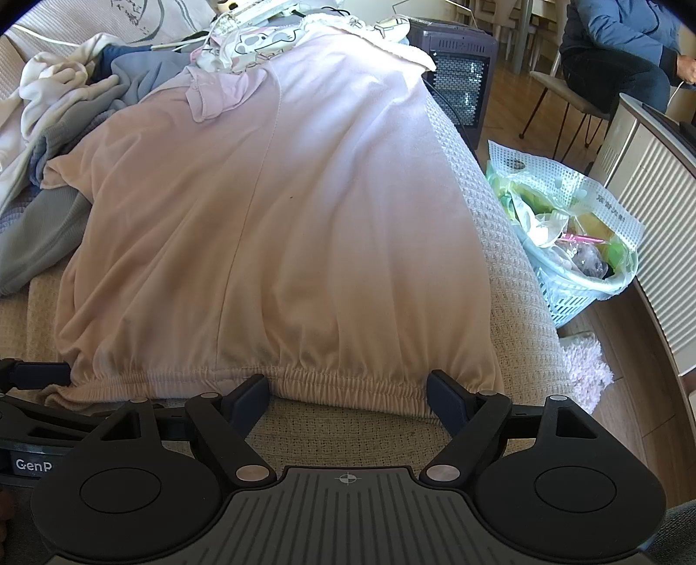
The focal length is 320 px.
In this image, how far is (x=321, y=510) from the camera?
48mm

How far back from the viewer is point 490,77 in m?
0.712

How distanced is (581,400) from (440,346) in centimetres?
45.2

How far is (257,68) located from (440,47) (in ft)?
2.195

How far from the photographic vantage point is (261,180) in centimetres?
18.6

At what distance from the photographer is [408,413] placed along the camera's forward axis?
14.0 centimetres

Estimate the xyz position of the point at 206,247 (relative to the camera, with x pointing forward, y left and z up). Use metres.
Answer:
(0.166, 0.079, 0.030)

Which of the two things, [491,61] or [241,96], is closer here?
[241,96]

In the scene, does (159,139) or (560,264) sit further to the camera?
(560,264)

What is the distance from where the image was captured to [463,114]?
0.818 m

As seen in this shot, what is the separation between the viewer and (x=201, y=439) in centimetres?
7.0

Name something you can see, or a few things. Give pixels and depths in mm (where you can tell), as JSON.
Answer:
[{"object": "dark heater", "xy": [457, 74], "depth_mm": 703}, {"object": "plastic bag", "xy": [574, 244], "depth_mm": 378}, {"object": "seated person", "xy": [618, 48]}]

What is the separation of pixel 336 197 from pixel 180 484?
0.528 feet

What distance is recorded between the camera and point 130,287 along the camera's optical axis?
15.9cm

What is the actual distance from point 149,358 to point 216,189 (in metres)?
0.107

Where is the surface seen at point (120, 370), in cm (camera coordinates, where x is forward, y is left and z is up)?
(12.8, 11.3, -3.4)

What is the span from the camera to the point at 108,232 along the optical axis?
16.8 centimetres

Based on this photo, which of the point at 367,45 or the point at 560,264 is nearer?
the point at 367,45
